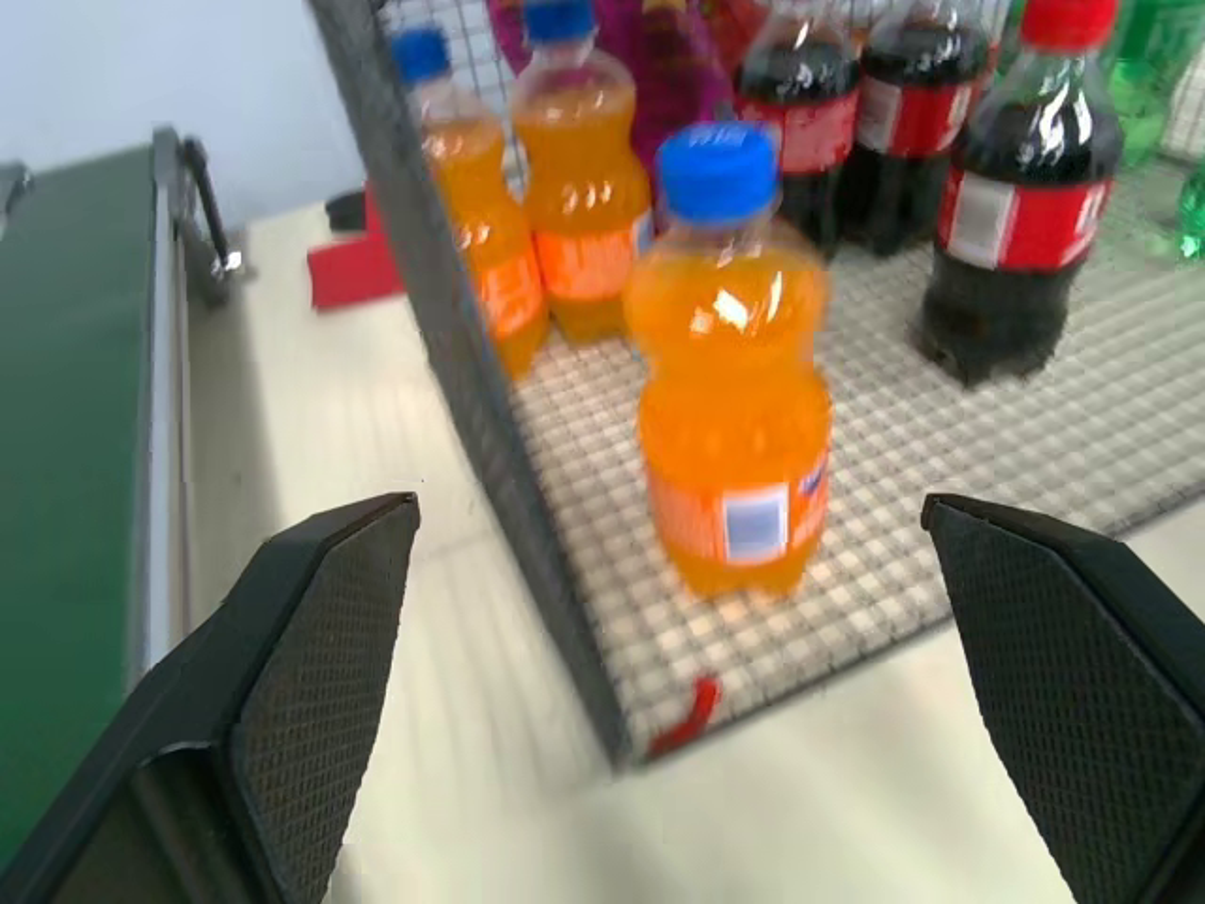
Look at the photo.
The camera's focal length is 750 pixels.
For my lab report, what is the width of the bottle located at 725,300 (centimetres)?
4.6 centimetres
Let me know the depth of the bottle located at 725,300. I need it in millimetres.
194 millimetres
